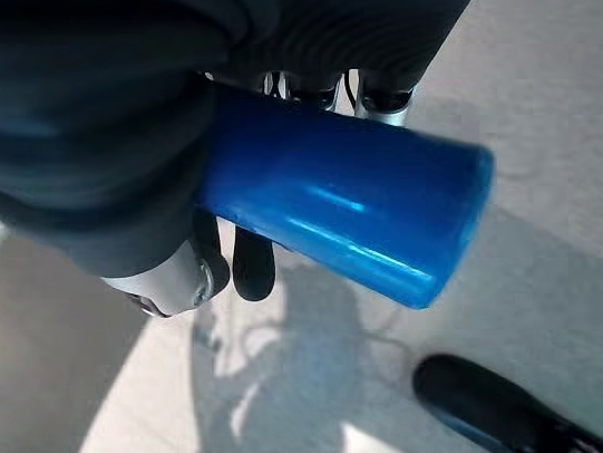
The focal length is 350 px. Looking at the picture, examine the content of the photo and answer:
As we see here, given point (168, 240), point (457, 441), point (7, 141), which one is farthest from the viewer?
point (457, 441)

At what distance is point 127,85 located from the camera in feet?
0.15

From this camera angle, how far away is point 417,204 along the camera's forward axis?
6.9 cm

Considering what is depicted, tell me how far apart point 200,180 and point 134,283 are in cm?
2.8

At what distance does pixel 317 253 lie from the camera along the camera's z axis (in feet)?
0.28

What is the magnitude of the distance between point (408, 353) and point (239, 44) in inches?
18.94

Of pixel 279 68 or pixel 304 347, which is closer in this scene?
pixel 279 68

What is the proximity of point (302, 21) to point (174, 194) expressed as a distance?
0.135ft

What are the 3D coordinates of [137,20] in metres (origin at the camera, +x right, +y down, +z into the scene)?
(-0.020, -0.025, 0.043)

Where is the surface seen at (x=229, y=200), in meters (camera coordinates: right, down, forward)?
(-0.017, -0.006, 0.083)

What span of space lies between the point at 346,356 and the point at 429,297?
1.430 ft

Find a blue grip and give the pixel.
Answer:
(344, 208)

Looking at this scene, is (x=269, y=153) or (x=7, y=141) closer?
(x=7, y=141)

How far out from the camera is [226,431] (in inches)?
18.22

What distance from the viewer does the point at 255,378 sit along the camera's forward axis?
1.553 ft

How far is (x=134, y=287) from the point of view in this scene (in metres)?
0.08

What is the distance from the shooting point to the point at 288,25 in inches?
2.82

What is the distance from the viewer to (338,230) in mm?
73
